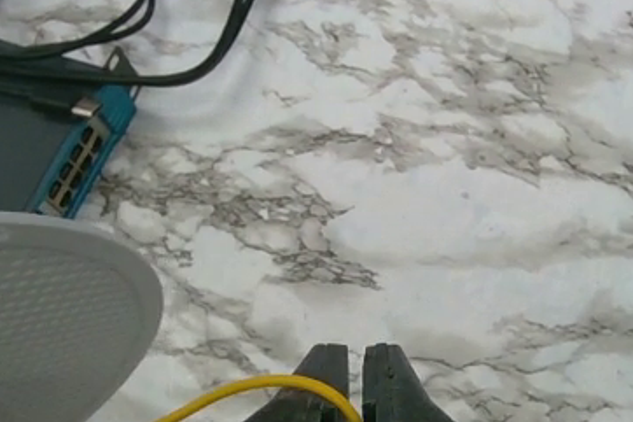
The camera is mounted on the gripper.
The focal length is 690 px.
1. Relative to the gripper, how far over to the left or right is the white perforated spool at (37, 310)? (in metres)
Left: 0.089 m
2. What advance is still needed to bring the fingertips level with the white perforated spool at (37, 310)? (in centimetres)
Roughly 3.2 cm
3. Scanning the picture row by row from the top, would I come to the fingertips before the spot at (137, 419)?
Yes
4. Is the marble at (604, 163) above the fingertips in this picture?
Yes
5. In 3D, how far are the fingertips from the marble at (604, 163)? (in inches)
Roughly 13.3 in
